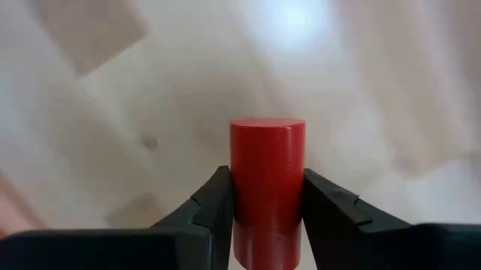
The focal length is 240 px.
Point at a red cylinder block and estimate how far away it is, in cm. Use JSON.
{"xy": [267, 139], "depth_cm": 8.0}
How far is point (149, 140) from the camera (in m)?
0.13
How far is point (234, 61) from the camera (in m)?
0.12
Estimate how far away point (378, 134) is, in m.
0.13
